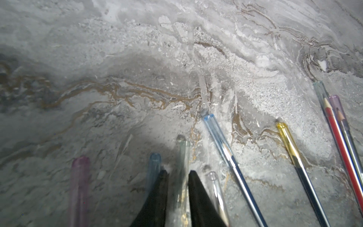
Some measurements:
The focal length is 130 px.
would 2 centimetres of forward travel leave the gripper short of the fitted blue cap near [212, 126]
yes
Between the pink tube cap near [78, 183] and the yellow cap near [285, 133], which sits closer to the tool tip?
the pink tube cap
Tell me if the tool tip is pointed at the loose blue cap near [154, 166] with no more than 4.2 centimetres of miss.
yes
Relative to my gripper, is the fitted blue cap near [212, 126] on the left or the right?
right
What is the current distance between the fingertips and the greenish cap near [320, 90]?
22.5 centimetres
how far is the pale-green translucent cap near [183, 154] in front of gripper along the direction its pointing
1.4 centimetres
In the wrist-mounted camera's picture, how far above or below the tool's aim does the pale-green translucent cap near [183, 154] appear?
0.9 centimetres up
